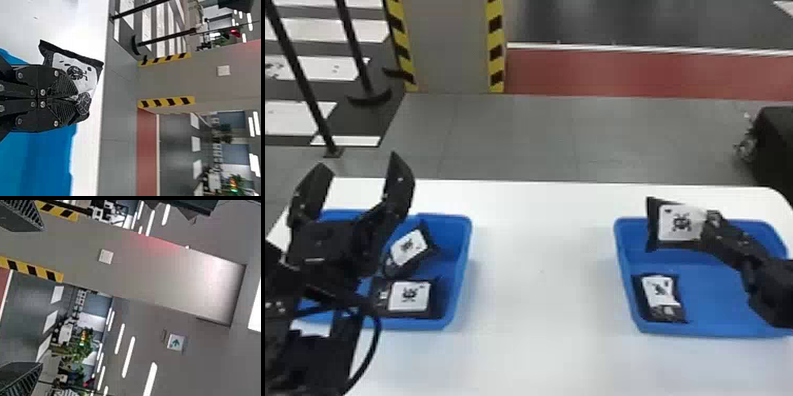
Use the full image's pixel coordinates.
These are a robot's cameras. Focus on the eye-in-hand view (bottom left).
The segment joining point (210, 374) and the pillar seen at (114, 264) has a length of 1.65 m.
The scene depth at the pillar seen at (114, 264) is 2.20 m.
Of the two, point (121, 385) and point (222, 346), the one nearest the camera is point (222, 346).
Judging by eye, point (149, 247) is 2.26 m from the camera.
Of point (210, 374) and point (35, 286), the camera is closer to point (210, 374).
